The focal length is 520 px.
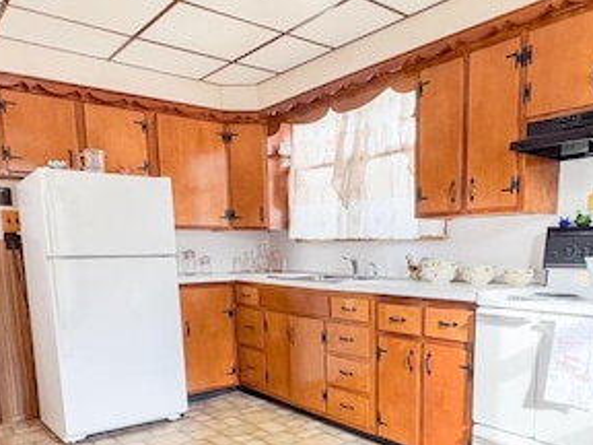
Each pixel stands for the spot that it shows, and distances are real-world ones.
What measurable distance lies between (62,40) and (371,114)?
201cm

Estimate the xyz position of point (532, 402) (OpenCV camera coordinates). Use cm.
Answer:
(104, 79, 208)

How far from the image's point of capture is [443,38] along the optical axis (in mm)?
3128

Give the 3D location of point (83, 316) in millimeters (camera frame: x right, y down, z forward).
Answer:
(-1265, 610, 3365)

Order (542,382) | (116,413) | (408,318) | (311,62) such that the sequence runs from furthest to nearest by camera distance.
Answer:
(311,62), (116,413), (408,318), (542,382)

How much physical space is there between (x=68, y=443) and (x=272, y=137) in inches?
110

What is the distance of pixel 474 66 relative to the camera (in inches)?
115

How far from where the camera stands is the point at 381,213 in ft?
12.3

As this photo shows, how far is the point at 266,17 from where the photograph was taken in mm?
3383

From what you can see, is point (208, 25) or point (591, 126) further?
point (208, 25)

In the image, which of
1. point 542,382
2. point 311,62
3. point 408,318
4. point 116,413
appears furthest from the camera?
point 311,62

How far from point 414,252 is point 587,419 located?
1845mm

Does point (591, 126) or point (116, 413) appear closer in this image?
point (591, 126)

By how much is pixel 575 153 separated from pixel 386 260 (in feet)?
5.18

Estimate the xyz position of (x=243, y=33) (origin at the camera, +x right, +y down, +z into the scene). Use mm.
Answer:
(-277, -1111, 3656)

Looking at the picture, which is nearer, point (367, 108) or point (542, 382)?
point (542, 382)

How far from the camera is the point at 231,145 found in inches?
186

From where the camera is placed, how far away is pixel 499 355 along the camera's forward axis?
7.36 feet

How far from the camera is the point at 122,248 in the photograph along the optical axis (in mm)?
3534

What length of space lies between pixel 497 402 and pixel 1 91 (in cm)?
358

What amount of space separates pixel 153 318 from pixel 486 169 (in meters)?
2.31

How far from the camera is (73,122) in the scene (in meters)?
4.09

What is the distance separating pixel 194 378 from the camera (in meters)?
4.08
